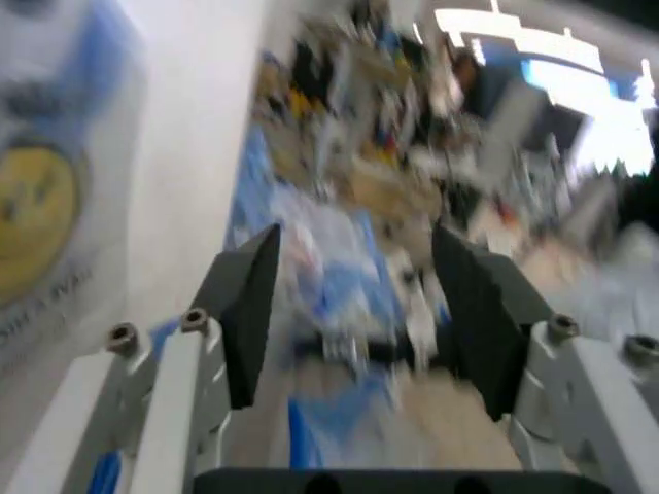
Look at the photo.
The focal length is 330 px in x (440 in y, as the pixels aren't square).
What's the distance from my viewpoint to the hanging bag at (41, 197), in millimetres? 309 millimetres
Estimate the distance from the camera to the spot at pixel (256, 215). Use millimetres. 982 millimetres
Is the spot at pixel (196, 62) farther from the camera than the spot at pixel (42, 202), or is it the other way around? the spot at pixel (196, 62)
